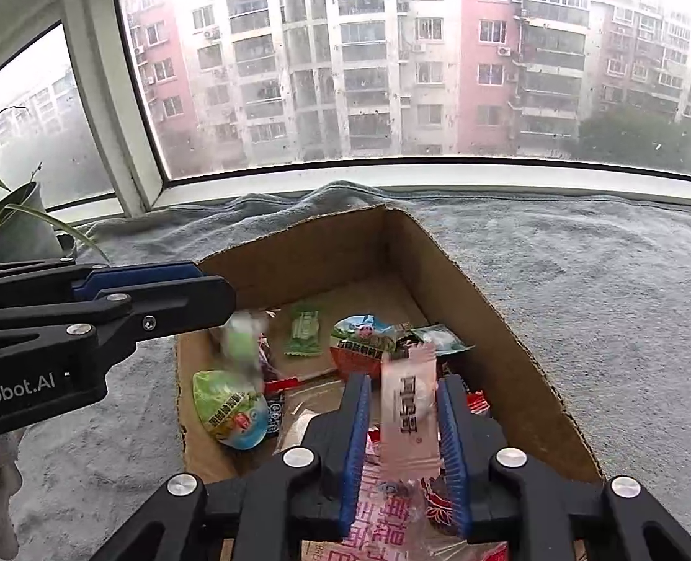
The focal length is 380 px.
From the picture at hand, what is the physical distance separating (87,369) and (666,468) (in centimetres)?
28.3

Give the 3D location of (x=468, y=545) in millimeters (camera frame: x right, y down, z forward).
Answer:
(40, 94, 106)

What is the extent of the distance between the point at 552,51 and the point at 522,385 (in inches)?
13.50

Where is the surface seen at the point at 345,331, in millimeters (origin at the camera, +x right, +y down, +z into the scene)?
(0, 32, 240)

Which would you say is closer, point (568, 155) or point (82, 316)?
point (82, 316)

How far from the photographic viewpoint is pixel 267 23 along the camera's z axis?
32.7cm

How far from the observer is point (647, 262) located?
0.915 ft

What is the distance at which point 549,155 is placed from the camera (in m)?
0.381

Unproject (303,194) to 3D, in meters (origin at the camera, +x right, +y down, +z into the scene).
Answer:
(-0.048, -0.095, 0.417)

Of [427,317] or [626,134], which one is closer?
[427,317]

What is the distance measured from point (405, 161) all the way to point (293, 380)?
0.290 meters

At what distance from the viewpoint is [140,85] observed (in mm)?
377

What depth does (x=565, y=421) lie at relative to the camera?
0.142 m

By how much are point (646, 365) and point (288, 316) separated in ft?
0.893

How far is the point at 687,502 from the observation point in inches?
5.08

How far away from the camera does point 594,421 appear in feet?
0.621

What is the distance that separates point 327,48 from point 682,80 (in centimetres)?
41.5

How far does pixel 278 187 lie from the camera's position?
1.391 feet

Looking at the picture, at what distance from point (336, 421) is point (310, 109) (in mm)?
373

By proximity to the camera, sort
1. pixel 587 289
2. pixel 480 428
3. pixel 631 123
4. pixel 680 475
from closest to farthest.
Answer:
pixel 480 428
pixel 680 475
pixel 587 289
pixel 631 123

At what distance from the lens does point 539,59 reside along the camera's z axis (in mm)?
312

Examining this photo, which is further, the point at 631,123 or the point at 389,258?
the point at 631,123

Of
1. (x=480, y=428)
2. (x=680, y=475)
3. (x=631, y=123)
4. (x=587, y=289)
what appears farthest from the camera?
(x=631, y=123)
